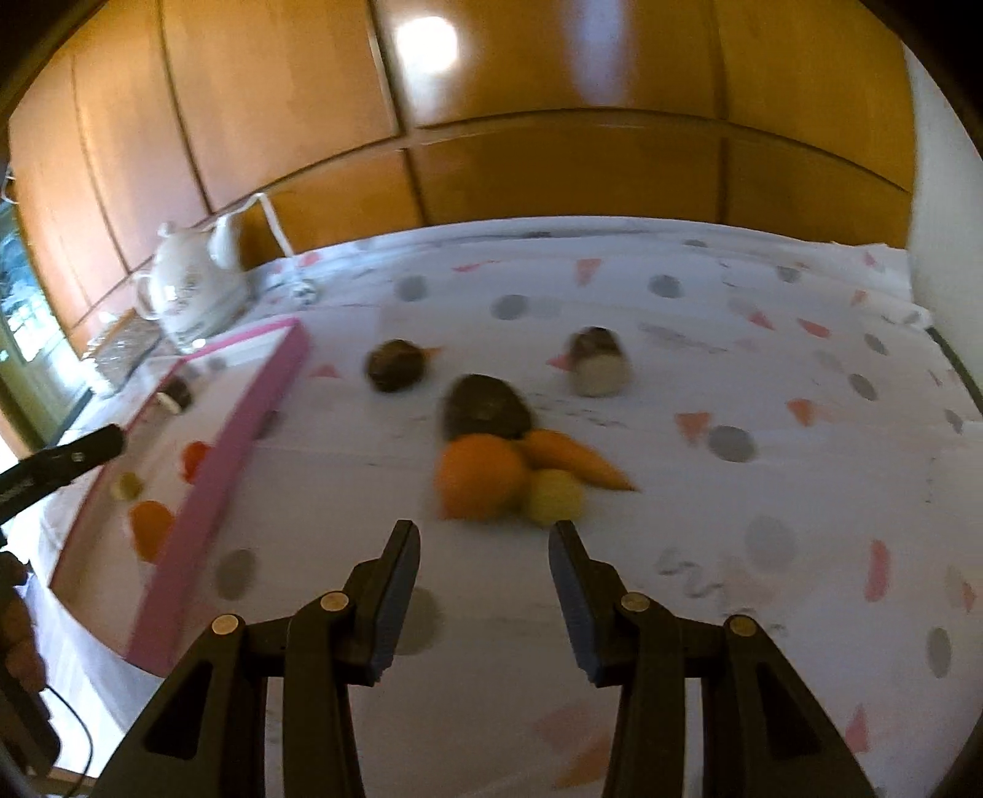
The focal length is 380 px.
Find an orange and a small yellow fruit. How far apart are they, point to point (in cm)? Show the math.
Orange: at (483, 477), depth ≈ 15.4 cm
Small yellow fruit: at (554, 497), depth ≈ 15.3 cm
Gap across the image ≈ 3.1 cm
Depth gap = 15.4 − 15.3 = 0.1 cm
Total distance = √(gap across the image² + depth gap²) = √(3.1² + 0.1²) = 3.1 cm
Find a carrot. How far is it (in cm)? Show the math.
Position in the image: (544, 447)
Opposite edges: (517, 442), (620, 471)
Apparent size = √((620 − 517)² + (471 − 442)²) = 107 px
True size ≈ 5.2 cm
Depth = focal length × true size / apparent size = 380 × 5.2 / 107 = 18.5 cm
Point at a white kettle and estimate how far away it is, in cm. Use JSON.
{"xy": [196, 286], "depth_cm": 37.0}
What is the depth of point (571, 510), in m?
0.15
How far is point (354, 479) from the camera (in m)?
0.20
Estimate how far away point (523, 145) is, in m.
0.35
